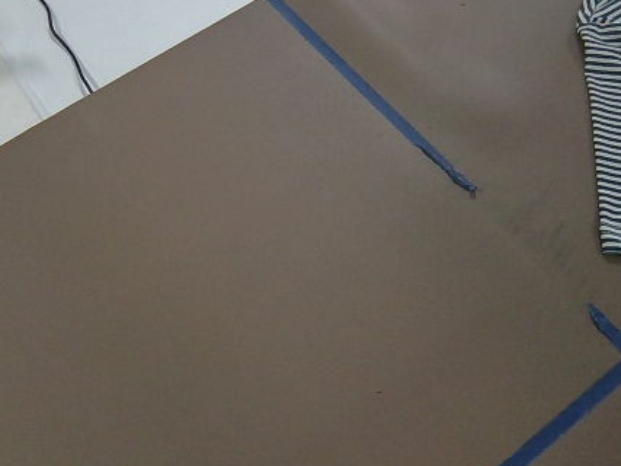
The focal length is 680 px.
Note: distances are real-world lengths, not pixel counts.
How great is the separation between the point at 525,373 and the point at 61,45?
1.815 feet

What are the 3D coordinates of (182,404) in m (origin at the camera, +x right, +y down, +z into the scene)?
(-0.082, 0.109, 0.432)

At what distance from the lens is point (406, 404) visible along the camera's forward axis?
432 mm

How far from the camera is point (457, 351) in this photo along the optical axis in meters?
0.447

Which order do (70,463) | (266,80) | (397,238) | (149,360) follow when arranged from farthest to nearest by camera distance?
(266,80) → (397,238) → (149,360) → (70,463)

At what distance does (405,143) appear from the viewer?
516 millimetres

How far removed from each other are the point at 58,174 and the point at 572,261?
37.7 centimetres

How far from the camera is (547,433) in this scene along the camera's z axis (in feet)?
1.394

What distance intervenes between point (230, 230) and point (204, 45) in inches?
6.88

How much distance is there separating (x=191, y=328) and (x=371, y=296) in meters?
0.124

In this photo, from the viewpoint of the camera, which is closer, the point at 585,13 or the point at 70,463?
the point at 70,463

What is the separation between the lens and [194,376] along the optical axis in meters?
0.440

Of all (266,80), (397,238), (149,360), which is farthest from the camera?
(266,80)

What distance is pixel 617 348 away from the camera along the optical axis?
44.7 cm

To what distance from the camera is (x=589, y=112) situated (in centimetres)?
52.8

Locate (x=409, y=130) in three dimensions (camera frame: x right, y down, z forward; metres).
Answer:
(0.075, -0.079, 0.521)

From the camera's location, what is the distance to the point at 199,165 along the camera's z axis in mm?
509

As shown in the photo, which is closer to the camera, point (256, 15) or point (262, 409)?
point (262, 409)

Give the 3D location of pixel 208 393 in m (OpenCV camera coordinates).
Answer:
(-0.065, 0.103, 0.435)

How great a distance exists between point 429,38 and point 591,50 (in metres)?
0.127

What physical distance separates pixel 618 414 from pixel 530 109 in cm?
22.8

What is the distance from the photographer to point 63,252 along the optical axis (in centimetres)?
47.8
